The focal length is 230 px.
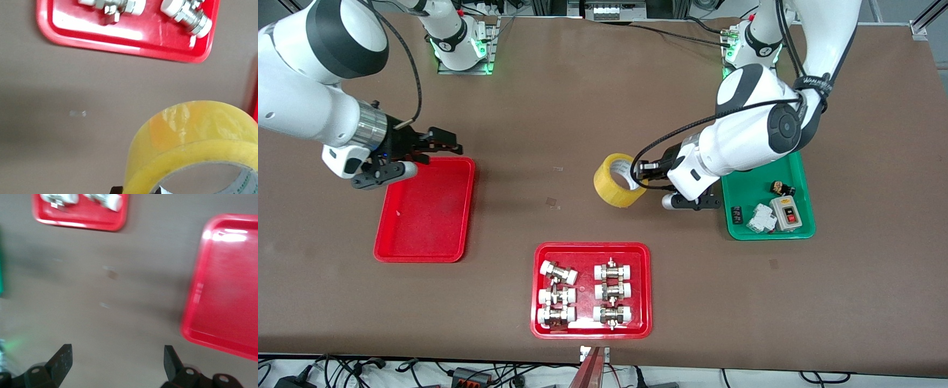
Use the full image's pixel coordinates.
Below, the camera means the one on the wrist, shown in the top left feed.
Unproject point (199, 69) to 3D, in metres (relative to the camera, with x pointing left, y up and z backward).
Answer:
(-0.163, 0.063, -0.528)

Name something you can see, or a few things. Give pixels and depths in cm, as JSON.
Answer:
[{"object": "tape", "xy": [197, 139], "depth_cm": 11.5}]

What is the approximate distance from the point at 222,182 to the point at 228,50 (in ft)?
1.268

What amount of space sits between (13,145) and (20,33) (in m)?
0.181

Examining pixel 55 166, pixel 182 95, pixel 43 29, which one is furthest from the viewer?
pixel 182 95

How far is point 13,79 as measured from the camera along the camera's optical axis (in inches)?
15.06

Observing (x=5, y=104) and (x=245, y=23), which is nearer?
(x=5, y=104)

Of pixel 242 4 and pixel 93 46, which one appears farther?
pixel 242 4

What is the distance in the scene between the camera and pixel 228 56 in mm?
555

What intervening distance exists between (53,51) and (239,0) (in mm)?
431

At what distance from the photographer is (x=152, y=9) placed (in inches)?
17.65

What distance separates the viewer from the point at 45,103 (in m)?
0.410

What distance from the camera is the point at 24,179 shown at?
1.387 ft

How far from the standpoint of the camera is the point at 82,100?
434mm

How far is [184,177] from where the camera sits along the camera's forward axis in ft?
1.931

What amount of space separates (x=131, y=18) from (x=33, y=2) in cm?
16.0

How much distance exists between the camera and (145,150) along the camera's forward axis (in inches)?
5.17

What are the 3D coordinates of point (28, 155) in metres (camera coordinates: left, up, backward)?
(0.175, -0.103, -0.416)
